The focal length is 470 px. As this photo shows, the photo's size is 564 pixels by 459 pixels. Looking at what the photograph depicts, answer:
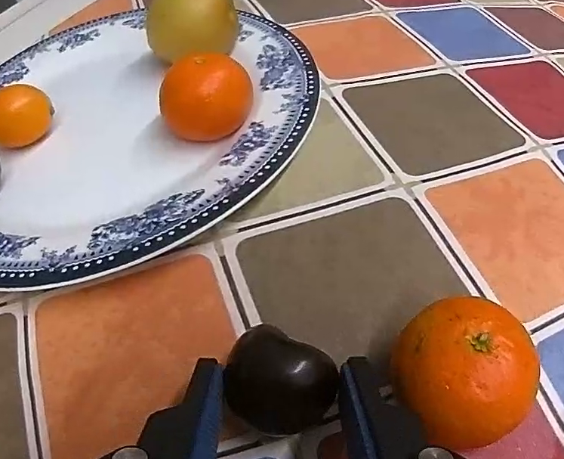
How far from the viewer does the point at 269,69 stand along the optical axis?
0.719 ft

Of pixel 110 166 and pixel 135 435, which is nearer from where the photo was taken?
pixel 135 435

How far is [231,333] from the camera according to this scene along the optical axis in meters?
0.142

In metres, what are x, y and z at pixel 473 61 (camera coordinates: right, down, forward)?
(0.110, -0.098, 0.241)

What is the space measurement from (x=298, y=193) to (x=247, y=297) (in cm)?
4.9

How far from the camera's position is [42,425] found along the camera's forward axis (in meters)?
0.123

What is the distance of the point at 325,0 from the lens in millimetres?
299

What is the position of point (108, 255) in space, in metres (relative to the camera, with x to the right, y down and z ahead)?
(-0.057, 0.008, 0.147)

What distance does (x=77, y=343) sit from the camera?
14.1 centimetres

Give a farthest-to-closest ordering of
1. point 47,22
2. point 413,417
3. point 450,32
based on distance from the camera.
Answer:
1. point 47,22
2. point 450,32
3. point 413,417

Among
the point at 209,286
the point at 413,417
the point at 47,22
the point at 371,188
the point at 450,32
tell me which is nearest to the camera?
the point at 413,417

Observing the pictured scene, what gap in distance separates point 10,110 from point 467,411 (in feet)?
0.722

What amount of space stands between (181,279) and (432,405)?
9.2 centimetres

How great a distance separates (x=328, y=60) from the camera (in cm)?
24.2

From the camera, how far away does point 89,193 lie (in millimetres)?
183

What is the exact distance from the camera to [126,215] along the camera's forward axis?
0.169 metres

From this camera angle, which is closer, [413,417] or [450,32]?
[413,417]

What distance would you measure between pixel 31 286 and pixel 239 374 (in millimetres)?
79

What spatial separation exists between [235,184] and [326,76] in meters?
0.100

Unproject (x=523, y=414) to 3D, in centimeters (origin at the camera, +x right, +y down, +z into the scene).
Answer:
(6.1, 4.6, 10.0)

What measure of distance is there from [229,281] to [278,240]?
0.024 metres

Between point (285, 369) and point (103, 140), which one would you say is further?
point (103, 140)

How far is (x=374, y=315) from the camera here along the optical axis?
0.144 metres
